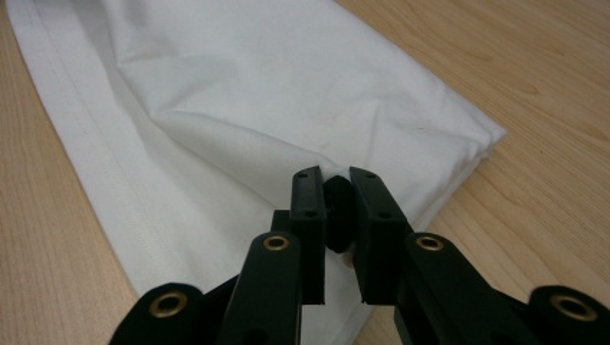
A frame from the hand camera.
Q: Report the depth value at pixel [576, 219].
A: About 16.4 centimeters from the camera.
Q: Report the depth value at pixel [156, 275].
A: About 13.3 centimeters from the camera.
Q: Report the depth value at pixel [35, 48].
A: About 21.0 centimeters from the camera.
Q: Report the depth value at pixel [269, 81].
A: About 17.9 centimeters from the camera.
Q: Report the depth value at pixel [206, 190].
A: About 14.3 centimeters from the camera.
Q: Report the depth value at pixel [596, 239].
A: About 15.8 centimeters from the camera.
